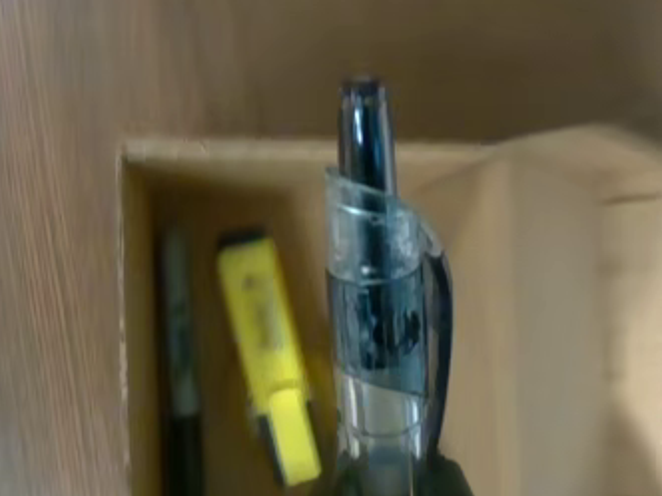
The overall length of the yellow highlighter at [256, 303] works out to thirteen centimetres.
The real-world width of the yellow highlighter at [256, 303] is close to three centimetres.
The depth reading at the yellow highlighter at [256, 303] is thirty-one centimetres.
